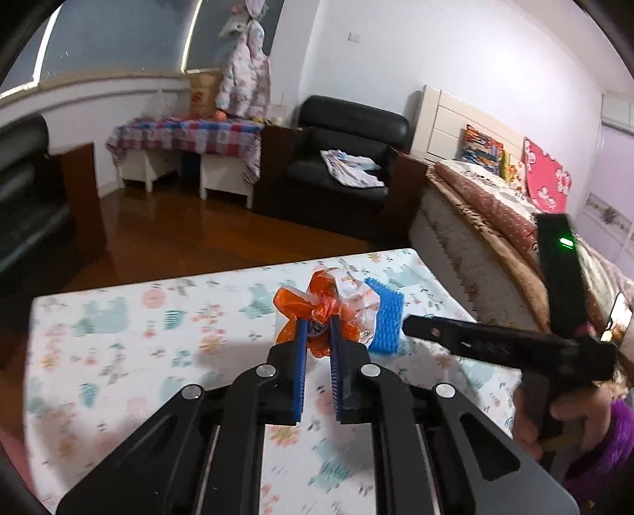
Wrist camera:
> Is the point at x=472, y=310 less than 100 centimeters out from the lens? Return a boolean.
true
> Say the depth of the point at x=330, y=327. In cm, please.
11.1 centimeters
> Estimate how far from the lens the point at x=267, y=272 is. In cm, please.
25.6 centimeters
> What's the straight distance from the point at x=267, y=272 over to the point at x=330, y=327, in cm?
15.8 centimeters
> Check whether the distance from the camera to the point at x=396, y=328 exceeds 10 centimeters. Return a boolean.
true
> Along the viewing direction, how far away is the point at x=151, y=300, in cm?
18.8 centimeters
